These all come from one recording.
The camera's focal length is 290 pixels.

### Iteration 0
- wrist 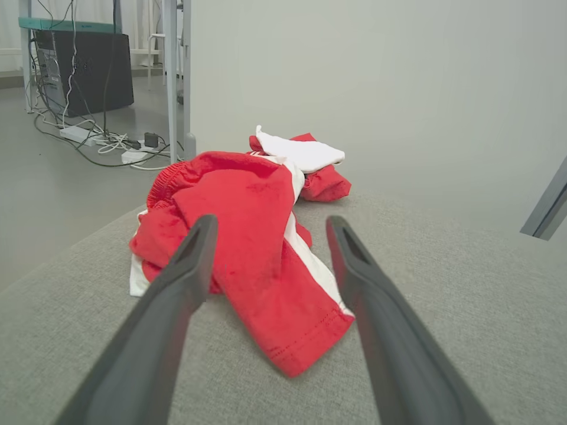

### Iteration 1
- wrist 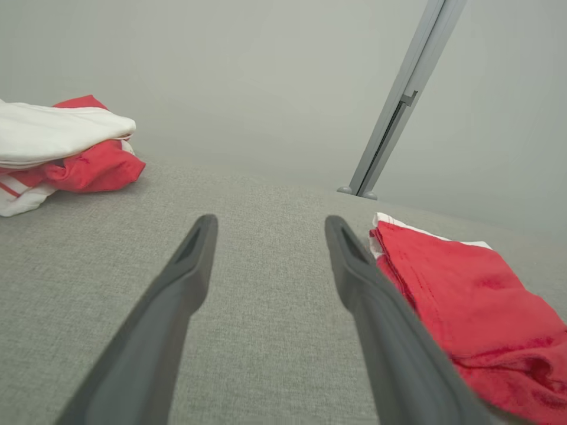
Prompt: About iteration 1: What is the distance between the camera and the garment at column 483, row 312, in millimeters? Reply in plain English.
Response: Depth: 216 millimeters.

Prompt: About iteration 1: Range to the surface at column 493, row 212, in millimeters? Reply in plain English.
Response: It's roughly 791 millimeters from the lens.

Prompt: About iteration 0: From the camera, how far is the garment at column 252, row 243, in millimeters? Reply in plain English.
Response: I'd estimate 231 millimeters.

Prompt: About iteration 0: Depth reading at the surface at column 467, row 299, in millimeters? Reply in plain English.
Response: Depth: 271 millimeters.

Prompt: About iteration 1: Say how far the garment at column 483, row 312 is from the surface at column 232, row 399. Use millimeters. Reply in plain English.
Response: About 188 millimeters apart.

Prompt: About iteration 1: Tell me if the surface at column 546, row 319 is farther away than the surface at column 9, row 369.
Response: yes

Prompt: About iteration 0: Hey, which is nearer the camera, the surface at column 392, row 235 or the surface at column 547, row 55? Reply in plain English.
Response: I'd say the surface at column 392, row 235.

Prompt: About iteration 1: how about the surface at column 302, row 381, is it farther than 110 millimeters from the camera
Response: yes

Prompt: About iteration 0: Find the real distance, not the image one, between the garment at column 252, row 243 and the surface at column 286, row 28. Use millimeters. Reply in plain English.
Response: Close to 688 millimeters.

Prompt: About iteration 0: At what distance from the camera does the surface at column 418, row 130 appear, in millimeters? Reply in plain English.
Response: About 688 millimeters from the camera.

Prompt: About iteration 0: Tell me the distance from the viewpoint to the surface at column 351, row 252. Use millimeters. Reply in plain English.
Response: It's roughly 87 millimeters from the lens.

